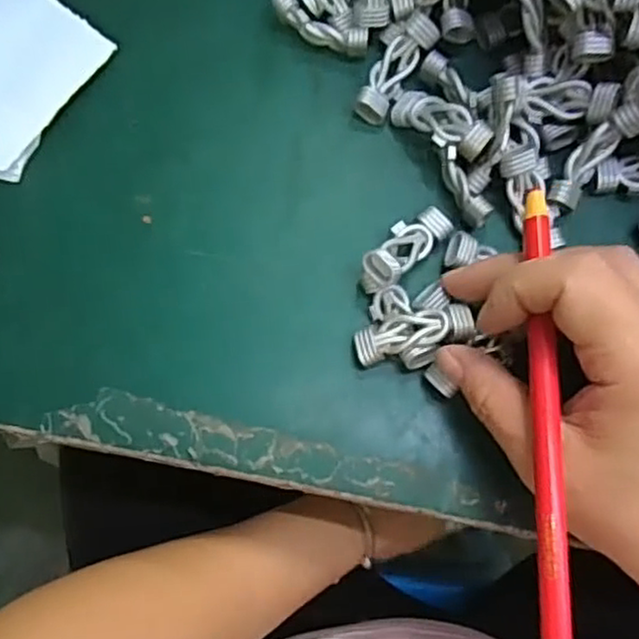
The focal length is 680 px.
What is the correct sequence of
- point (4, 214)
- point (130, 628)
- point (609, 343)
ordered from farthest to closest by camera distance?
1. point (4, 214)
2. point (130, 628)
3. point (609, 343)

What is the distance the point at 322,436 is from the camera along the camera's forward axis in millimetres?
278

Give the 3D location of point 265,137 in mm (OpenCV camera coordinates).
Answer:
(-25, -79, 312)

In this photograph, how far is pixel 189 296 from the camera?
290 mm

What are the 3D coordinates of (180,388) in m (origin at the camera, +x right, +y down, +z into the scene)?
(-0.058, 0.029, 0.280)

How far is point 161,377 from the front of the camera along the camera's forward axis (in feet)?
0.92

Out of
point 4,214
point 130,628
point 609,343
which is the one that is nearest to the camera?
point 609,343

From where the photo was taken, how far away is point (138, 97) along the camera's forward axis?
1.015ft

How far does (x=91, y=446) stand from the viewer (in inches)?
10.72

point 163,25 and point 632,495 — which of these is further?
point 163,25

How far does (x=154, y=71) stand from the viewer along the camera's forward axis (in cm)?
31.2

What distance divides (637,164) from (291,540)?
0.22 m

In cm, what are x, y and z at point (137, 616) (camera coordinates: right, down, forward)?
(-7.7, 12.5, 27.0)

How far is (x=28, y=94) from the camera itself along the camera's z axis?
11.75 inches

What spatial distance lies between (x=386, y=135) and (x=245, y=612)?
0.729ft

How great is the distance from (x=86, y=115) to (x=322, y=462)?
183 millimetres

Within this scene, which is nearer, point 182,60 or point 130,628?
point 130,628

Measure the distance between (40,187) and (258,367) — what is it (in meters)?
0.12

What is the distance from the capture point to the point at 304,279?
295 mm

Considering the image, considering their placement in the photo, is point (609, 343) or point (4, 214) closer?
point (609, 343)

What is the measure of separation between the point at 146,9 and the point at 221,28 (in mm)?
34

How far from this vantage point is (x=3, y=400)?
27.5cm

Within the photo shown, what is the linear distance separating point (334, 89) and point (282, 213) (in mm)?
62
